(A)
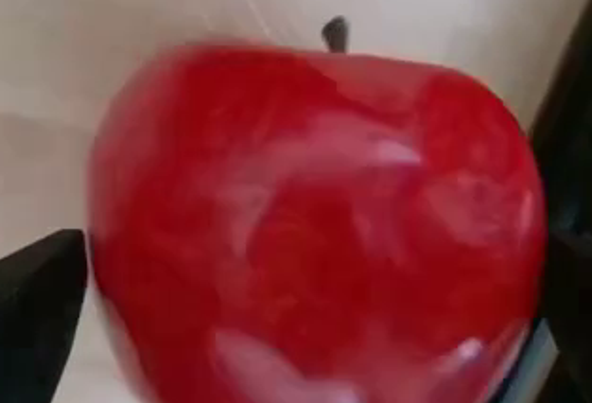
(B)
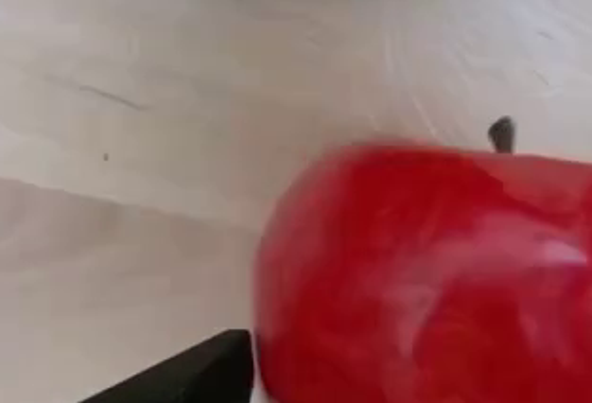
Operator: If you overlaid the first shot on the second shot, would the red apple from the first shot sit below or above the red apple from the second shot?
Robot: above
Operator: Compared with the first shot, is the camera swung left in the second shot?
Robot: yes
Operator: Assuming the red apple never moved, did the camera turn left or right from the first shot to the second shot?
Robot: left
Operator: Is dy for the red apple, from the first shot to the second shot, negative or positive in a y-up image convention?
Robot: negative
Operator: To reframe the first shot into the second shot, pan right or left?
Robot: left
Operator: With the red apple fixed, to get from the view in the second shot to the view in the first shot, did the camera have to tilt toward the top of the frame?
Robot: no
